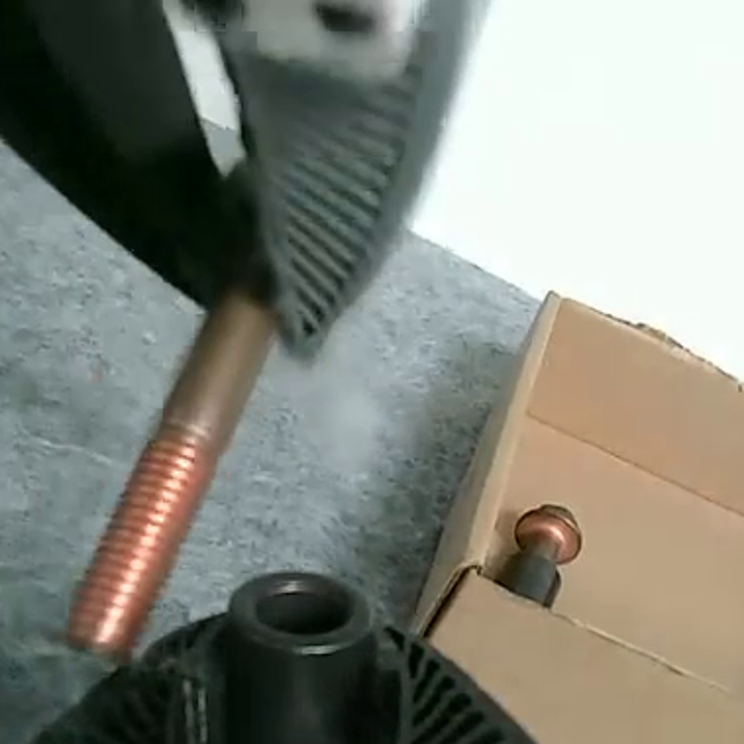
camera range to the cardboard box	27 centimeters.
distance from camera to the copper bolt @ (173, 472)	11 centimeters.
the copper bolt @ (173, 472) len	5 centimeters.
